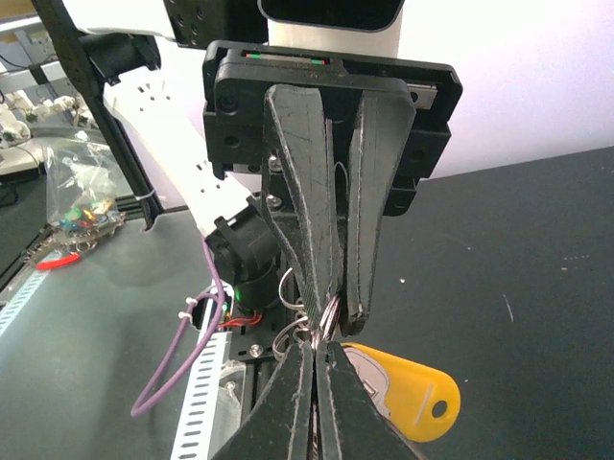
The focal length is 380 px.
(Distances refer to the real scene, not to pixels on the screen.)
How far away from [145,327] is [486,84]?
69.0 cm

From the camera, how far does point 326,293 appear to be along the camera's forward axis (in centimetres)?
10.7

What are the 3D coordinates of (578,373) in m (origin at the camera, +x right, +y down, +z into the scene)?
(0.269, 0.139, 0.363)

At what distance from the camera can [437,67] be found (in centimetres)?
14.9

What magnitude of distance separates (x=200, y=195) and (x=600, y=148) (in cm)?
77.6

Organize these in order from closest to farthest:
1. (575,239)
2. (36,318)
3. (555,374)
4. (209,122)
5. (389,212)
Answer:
(209,122)
(389,212)
(555,374)
(575,239)
(36,318)

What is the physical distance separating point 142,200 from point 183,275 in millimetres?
234

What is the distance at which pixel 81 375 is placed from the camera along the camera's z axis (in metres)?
0.479

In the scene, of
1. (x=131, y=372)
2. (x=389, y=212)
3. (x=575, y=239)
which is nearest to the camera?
(x=389, y=212)

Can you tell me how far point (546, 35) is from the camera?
0.615 m

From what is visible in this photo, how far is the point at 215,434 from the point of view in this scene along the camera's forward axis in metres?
0.385

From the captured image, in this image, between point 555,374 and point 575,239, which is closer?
point 555,374

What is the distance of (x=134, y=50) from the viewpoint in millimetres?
405

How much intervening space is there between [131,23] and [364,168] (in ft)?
0.977

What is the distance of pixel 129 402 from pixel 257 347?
16.1cm

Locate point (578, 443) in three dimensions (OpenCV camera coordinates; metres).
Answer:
(0.234, 0.181, 0.317)

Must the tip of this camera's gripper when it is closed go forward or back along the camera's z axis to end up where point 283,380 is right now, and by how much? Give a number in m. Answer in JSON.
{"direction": "back", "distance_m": 0.021}

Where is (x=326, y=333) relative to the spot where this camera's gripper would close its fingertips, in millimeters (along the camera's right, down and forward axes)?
(4, -6, 6)

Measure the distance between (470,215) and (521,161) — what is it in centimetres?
26.1

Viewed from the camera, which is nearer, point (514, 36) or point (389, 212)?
point (389, 212)

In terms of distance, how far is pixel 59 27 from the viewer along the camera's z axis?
0.367 meters

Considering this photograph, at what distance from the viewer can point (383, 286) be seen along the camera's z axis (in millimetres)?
507

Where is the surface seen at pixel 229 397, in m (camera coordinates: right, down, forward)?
(-0.082, 0.185, 0.416)

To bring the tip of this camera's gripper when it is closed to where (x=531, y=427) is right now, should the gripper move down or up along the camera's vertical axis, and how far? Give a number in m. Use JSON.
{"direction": "down", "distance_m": 0.143}

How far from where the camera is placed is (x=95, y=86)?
0.404 metres

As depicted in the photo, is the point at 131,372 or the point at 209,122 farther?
the point at 131,372

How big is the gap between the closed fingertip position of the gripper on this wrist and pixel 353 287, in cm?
2.4
